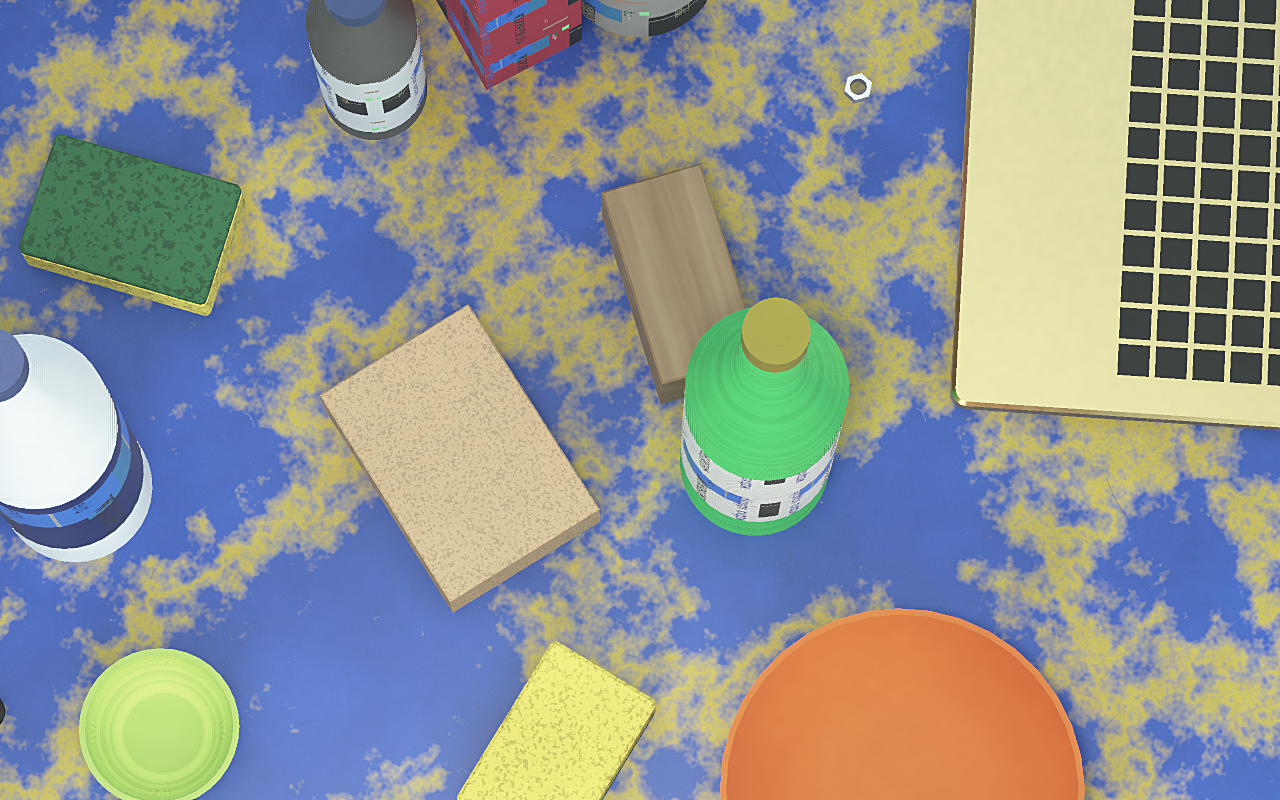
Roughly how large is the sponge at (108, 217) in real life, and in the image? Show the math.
Actual size: about 10.3 cm
Opposite edges: (35, 196), (229, 252)
Size in pixels = sqrt((229 - 35)^2 + (252 - 196)^2) = 202 px
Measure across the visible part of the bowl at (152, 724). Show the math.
Actual size: about 7.8 cm
Opposite edges: (79, 724), (238, 724)
Size in pixels = 238 - 79 = 159 px
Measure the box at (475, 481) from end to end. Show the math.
Actual size: about 12.7 cm
Opposite edges: (393, 350), (528, 564)
Size in pixels = sqrt((528 - 393)^2 + (564 - 350)^2) = 253 px
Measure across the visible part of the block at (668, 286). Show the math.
Actual size: about 5.4 cm
Opposite edges: (628, 299), (732, 266)
Size in pixels = sqrt((732 - 628)^2 + (299 - 266)^2) = 109 px
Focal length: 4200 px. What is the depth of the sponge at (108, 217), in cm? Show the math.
Distance = focal length * actual size / size in pixels = 4200 * 10.3 / 202 = 214.2 cm
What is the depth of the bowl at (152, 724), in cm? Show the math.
Distance = focal length * actual size / size in pixels = 4200 * 7.8 / 159 = 206.0 cm
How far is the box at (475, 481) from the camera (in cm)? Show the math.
Distance = focal length * actual size / size in pixels = 4200 * 12.7 / 253 = 210.8 cm
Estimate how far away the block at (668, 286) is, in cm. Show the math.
Distance = focal length * actual size / size in pixels = 4200 * 5.4 / 109 = 208.1 cm
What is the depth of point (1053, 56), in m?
2.16
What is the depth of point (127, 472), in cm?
202.8
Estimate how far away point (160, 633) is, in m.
2.11
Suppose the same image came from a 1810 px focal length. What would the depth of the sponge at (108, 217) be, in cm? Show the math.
Distance = focal length * actual size / size in pixels = 1810 * 10.3 / 202 = 92.3 cm
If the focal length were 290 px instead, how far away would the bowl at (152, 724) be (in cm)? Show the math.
Distance = focal length * actual size / size in pixels = 290 * 7.8 / 159 = 14.2 cm
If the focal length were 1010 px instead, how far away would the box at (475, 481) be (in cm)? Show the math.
Distance = focal length * actual size / size in pixels = 1010 * 12.7 / 253 = 50.7 cm
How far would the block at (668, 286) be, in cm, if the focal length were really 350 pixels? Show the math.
Distance = focal length * actual size / size in pixels = 350 * 5.4 / 109 = 17.3 cm
